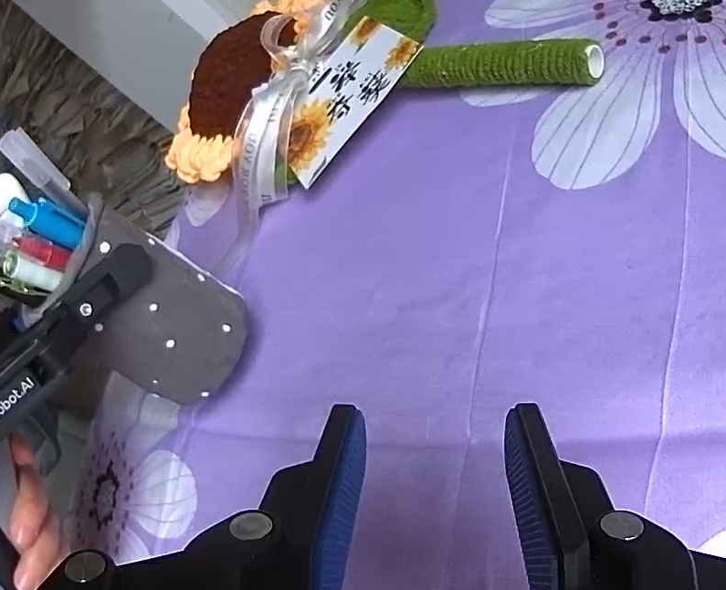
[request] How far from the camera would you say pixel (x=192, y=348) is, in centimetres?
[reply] 26.4 centimetres.
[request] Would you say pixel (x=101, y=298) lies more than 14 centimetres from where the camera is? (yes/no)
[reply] Yes.
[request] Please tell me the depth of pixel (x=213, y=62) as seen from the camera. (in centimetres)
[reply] 42.9 centimetres.
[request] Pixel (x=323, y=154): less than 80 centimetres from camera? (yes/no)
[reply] Yes.
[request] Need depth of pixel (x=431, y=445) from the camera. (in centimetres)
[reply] 19.9 centimetres.
